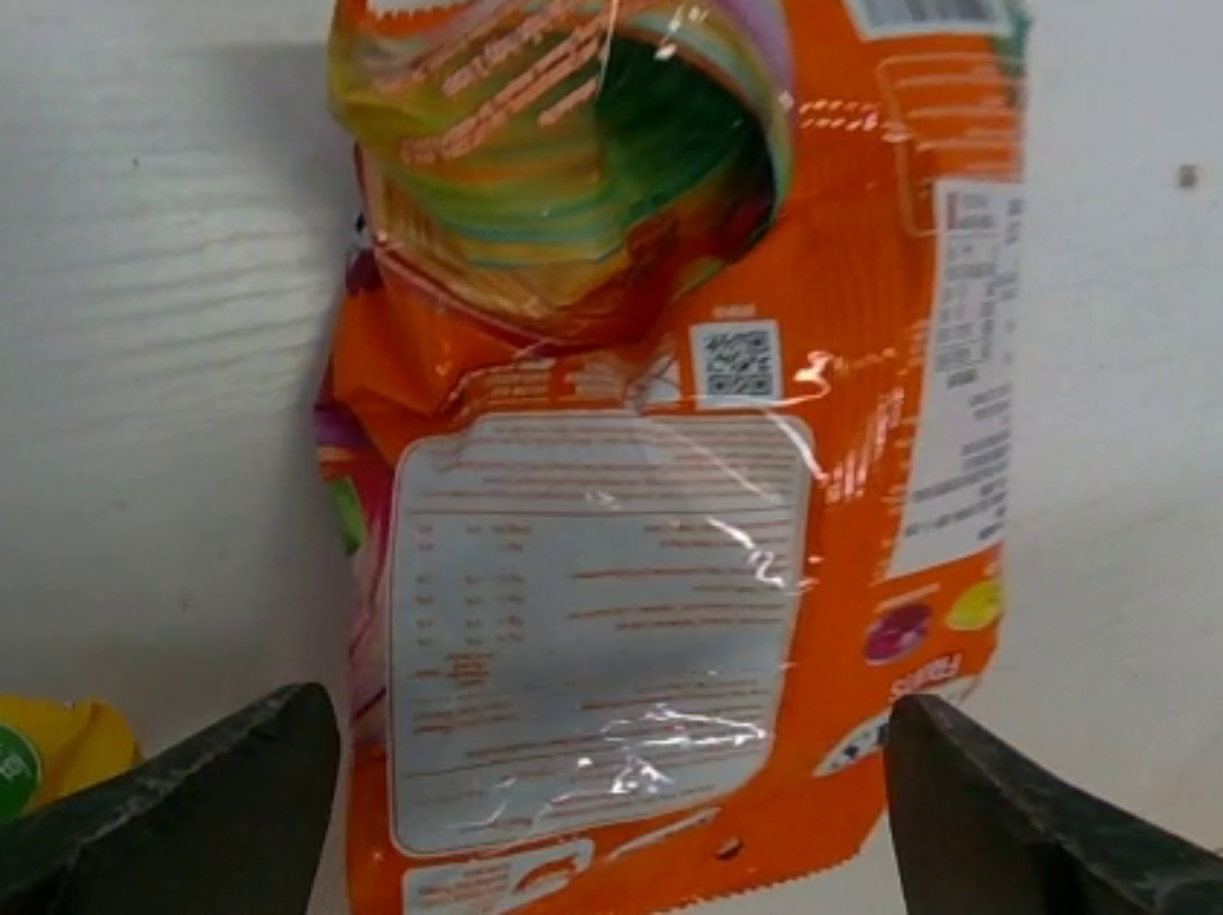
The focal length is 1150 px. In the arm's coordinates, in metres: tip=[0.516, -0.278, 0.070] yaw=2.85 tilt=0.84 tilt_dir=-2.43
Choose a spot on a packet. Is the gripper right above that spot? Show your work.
Packet: pixel (669, 521)
Spot straight below the gripper: (555, 688)
Error right in the image ≈ 0.016 m
Error up in the image ≈ 0.023 m
Image right, in the arm's axes = (cos(yaw), sin(yaw)) = (cos(2.85), sin(2.85)) = (-0.958, 0.287)
Image up, in the arm's axes = (-sin(yaw), cos(yaw)) = (-0.287, -0.958)
Move = error right × image right + error up × image up = 0.016 × (-0.958, 0.287) + 0.023 × (-0.287, -0.958) = (-0.022, -0.017) m
Goal = tip + move = (0.516, -0.278) + (-0.022, -0.017) = (0.494, -0.295) m
Distance to move = √((-0.022)² + (-0.017)²) = 0.028 m
Lined up (within 0.02 m)? 0.028 ≥ 0.02, so no
